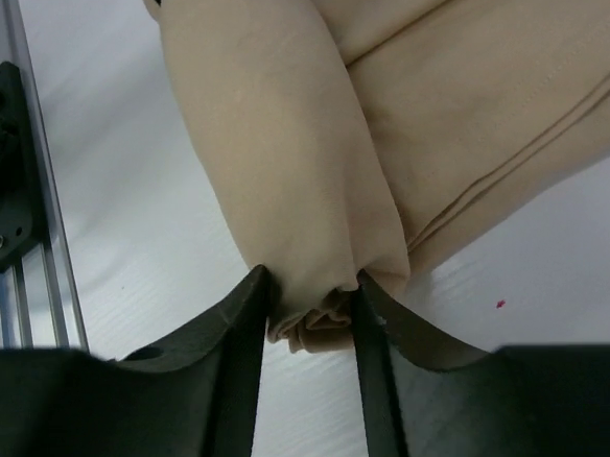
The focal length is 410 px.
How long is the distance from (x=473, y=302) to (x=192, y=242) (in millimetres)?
150

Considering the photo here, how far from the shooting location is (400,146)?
0.586ft

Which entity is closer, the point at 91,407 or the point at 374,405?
the point at 91,407

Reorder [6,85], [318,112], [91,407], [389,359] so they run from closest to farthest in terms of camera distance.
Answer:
[91,407] < [389,359] < [318,112] < [6,85]

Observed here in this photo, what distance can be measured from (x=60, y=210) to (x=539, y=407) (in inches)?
12.97

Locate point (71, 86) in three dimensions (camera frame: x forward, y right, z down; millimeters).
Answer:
(334, -191, -117)

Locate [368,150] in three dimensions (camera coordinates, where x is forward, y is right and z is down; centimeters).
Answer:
(15.6, 2.4, -3.0)

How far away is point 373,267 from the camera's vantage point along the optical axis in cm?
14.7

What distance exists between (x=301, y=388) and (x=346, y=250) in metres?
0.08

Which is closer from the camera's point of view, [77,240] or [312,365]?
[312,365]

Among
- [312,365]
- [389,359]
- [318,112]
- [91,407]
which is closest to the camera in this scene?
[91,407]

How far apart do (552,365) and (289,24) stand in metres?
0.16

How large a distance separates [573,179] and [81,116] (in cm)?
32.7

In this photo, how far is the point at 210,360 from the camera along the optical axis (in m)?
0.07

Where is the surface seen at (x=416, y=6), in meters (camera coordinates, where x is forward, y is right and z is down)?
(0.187, 0.052, -0.104)

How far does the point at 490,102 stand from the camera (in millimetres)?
168

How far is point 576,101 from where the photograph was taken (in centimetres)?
15.4

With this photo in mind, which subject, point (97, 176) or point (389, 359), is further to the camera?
point (97, 176)

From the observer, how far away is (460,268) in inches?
6.60

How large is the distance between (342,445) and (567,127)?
0.16m

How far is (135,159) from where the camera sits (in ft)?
0.90

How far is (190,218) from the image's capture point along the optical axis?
239 mm

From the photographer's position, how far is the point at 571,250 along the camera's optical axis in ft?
0.50
